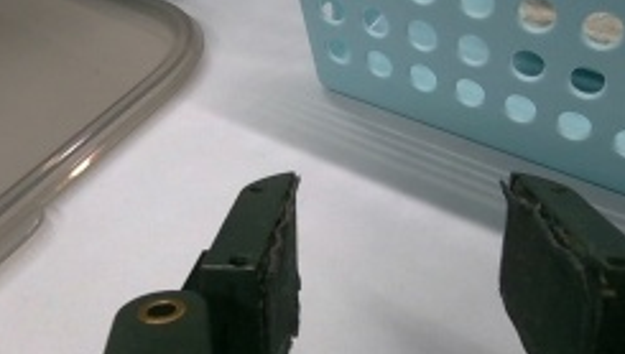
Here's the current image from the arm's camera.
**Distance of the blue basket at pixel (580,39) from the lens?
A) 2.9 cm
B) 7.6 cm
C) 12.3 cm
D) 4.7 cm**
C

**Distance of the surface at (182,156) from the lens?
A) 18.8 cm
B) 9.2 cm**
A

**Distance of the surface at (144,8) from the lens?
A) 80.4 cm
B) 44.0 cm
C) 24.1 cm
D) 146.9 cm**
C

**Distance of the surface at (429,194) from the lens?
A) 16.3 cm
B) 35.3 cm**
A

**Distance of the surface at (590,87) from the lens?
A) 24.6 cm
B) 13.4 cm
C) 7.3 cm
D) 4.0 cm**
B

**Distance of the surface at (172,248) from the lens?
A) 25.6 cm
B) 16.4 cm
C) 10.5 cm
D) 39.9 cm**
B

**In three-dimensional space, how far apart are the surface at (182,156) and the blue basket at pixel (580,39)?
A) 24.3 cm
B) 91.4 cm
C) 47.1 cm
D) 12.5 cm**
D

